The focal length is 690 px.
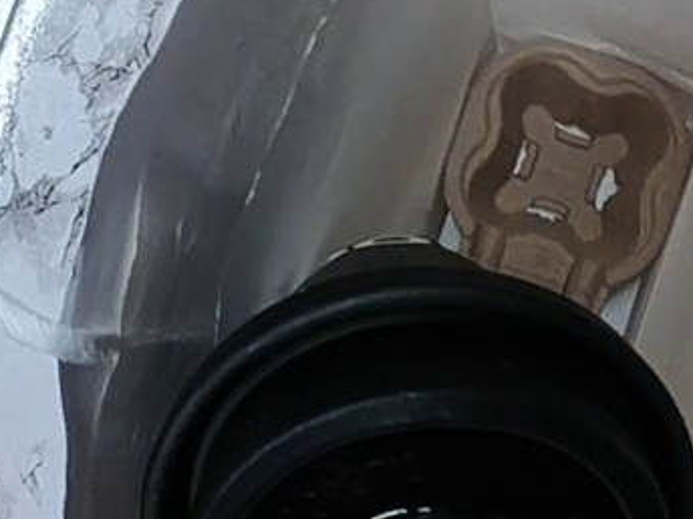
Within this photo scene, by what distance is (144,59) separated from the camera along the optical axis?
1.006 ft

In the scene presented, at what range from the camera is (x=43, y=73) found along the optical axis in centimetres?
29.7

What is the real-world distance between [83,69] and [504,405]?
0.282 metres

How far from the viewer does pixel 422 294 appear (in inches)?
3.62

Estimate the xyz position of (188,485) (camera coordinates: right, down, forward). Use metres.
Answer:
(-0.023, 0.033, 0.096)

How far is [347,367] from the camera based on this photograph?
0.292ft

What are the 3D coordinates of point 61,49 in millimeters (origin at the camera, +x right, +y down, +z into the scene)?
(-135, -96, 297)

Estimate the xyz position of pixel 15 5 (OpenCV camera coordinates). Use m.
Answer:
(-0.159, -0.117, 0.289)

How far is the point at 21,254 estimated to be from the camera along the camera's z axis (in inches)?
12.04

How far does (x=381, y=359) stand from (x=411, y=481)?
0.016 m

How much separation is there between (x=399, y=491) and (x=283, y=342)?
25 millimetres

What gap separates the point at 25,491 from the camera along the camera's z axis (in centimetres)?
32.0

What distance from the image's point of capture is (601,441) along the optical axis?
0.268ft

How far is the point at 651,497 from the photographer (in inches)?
3.29

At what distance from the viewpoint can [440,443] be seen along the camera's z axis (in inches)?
3.25
